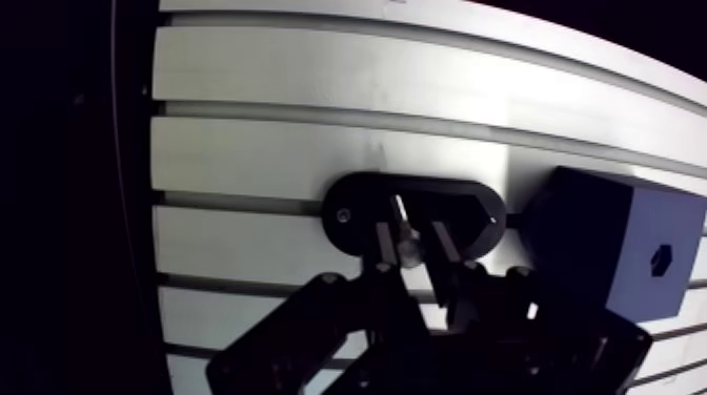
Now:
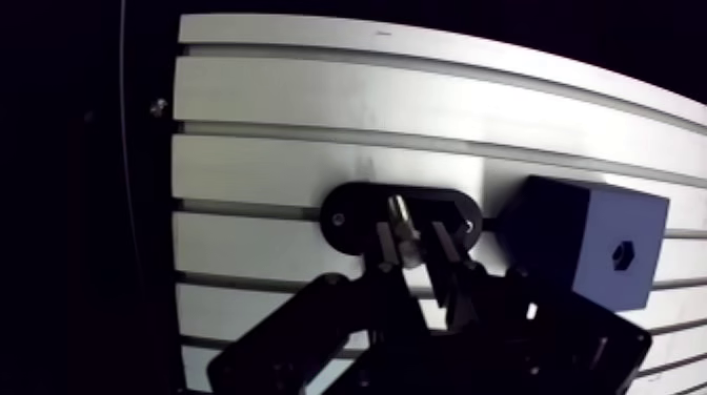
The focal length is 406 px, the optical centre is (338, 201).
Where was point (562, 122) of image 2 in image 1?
[591, 108]
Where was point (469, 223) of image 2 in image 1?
[493, 219]
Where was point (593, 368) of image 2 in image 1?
on the gripper
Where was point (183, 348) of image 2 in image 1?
[168, 356]
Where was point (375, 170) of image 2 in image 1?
[386, 158]
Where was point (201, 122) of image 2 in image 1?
[185, 101]
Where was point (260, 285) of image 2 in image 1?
[253, 288]
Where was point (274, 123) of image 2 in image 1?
[268, 103]
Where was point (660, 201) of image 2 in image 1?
[698, 199]
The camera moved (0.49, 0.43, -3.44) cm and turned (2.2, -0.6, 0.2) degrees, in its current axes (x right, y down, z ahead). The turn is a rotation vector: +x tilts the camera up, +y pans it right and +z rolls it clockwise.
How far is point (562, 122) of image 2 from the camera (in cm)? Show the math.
In image 1: (591, 108)
Lens distortion: too large to triangulate
Depth ≈ 24.9 cm
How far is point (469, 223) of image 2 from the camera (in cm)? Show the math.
In image 1: (493, 219)
Lens distortion: too large to triangulate
Depth ≈ 24.6 cm
